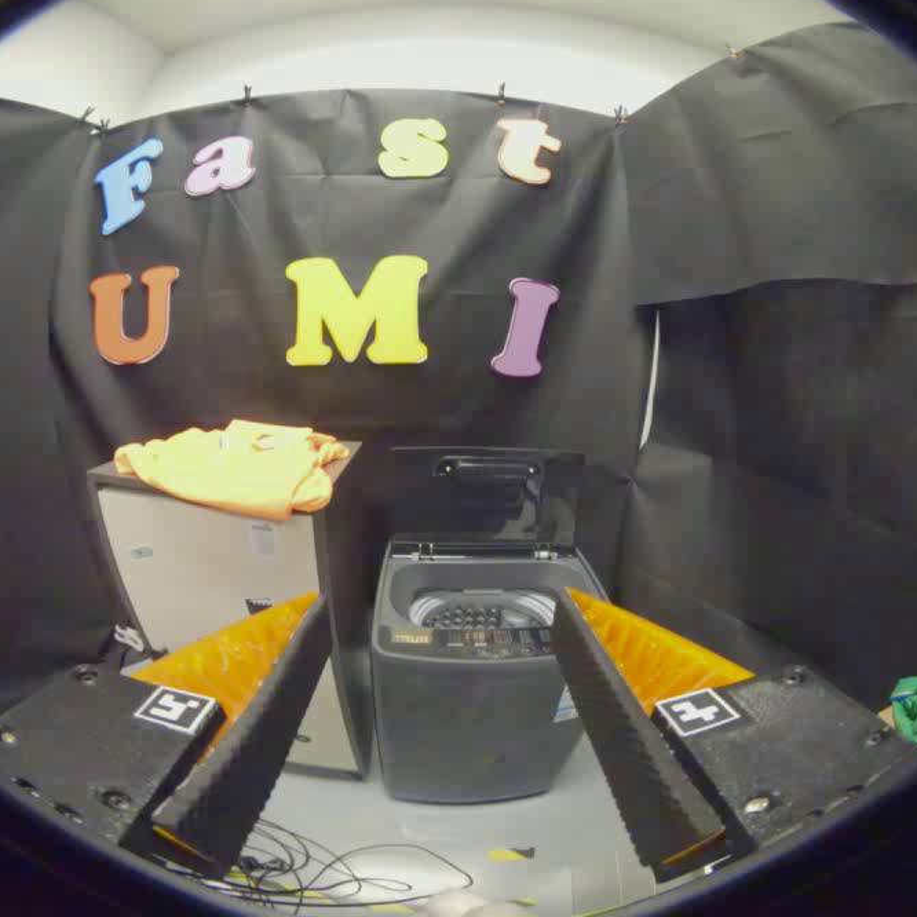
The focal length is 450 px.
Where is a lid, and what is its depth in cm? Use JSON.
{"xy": [472, 494], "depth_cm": 83.4}
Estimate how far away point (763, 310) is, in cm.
67.1
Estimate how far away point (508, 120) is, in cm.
93.4
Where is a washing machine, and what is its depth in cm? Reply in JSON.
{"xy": [485, 563], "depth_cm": 83.1}
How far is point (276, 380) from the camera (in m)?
1.088
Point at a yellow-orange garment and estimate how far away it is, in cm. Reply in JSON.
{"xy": [247, 471], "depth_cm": 55.3}
